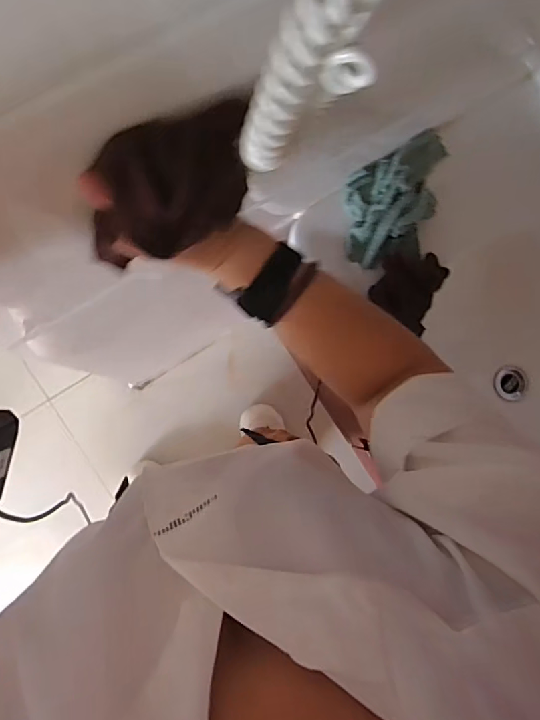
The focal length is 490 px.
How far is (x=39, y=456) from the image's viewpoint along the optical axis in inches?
54.17

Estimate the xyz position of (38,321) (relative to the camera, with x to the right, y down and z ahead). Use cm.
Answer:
(-60.6, -10.1, 130.7)

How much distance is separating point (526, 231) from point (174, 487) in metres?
0.733

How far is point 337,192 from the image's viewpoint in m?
0.670

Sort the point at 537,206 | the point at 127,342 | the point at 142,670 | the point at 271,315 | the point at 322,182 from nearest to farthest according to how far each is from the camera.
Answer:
the point at 142,670 < the point at 271,315 < the point at 322,182 < the point at 537,206 < the point at 127,342

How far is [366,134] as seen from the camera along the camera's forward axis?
0.636 meters

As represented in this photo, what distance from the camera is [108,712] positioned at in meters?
0.211

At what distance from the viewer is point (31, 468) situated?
4.494 feet

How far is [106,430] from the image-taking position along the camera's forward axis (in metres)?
1.420

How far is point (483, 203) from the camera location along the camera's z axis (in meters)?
0.815

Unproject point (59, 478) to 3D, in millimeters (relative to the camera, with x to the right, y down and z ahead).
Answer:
(-590, 334, 1395)

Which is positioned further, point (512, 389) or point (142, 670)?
point (512, 389)

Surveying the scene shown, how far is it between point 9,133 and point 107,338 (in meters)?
1.176

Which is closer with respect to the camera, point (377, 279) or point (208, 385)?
point (377, 279)

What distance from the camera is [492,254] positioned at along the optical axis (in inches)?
32.72

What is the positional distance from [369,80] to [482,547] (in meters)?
0.230

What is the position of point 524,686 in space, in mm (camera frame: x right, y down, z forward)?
(96, 123, 183)

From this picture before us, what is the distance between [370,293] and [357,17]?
19.61 inches

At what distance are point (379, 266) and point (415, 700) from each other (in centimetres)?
57.9

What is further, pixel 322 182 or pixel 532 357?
pixel 532 357

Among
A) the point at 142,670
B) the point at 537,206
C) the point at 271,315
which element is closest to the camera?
the point at 142,670

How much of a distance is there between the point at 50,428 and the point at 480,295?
1.146 meters

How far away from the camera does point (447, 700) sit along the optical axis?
178 millimetres
